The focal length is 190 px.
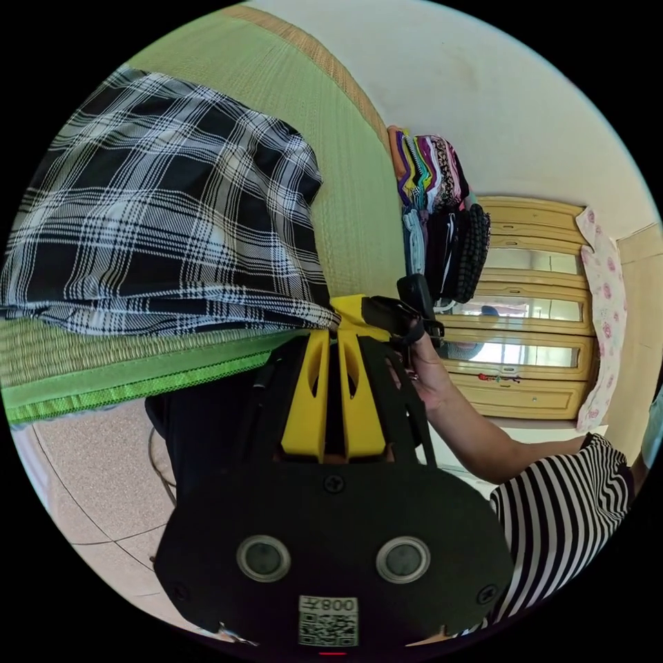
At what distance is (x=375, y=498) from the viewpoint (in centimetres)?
4.3

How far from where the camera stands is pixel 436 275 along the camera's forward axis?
2.815 ft

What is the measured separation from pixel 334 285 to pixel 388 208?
0.548 metres

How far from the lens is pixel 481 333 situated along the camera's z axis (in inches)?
61.87

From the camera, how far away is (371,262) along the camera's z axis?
54.6 cm

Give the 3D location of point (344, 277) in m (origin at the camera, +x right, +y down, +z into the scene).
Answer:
(0.024, -0.138, 0.431)

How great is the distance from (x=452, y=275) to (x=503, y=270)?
3.914 feet

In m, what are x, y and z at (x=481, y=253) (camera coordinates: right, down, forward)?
(0.676, -0.392, 0.691)

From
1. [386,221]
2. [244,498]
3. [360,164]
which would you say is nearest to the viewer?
[244,498]

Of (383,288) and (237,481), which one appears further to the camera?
(383,288)

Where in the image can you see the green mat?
(352,207)

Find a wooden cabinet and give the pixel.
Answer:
(532, 311)

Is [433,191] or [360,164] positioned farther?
[433,191]

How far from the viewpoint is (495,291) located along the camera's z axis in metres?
1.444

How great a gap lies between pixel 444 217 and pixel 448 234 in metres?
0.087

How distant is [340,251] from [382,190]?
1.578ft

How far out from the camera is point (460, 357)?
170.3 cm

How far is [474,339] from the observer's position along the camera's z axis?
161.2 centimetres

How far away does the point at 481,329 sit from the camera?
1.565m
